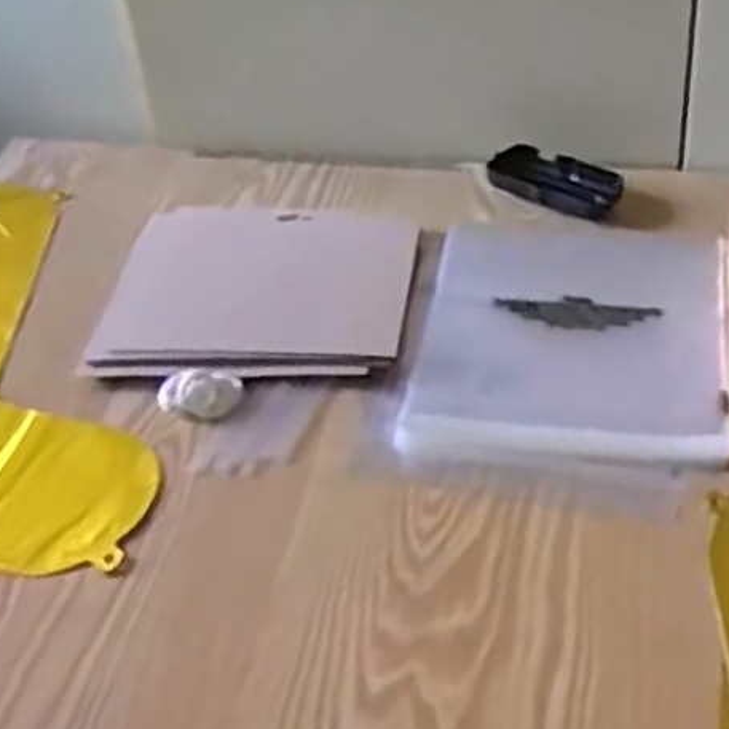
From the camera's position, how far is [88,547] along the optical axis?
25.09 inches

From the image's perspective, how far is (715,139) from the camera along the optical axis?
86.6cm

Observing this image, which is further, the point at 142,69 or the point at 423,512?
the point at 142,69

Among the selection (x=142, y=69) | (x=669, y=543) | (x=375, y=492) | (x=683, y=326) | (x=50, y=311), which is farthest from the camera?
(x=142, y=69)

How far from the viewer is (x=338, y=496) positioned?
0.644 metres

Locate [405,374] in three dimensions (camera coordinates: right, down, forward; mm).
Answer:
(28, 6, 706)

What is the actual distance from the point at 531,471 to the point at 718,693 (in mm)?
172

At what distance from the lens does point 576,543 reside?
0.598 meters

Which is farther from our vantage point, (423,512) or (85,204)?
(85,204)

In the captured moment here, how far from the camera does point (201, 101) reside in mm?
963

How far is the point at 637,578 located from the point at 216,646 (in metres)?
0.223

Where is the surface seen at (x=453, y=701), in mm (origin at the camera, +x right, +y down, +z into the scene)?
(45, 164, 537)

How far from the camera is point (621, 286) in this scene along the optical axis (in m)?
0.745

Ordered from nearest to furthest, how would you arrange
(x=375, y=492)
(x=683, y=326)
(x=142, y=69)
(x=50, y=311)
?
(x=375, y=492)
(x=683, y=326)
(x=50, y=311)
(x=142, y=69)

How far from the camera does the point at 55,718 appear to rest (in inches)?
22.03

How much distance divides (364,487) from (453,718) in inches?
6.27

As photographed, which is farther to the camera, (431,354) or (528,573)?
(431,354)

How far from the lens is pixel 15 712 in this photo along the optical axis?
563mm

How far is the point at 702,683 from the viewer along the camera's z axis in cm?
52.2

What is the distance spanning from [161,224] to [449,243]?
233 millimetres

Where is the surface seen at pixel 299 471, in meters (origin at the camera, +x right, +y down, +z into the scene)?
(-0.039, 0.064, 0.663)

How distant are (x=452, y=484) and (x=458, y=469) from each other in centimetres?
1.2

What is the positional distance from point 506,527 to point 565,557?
0.040 m
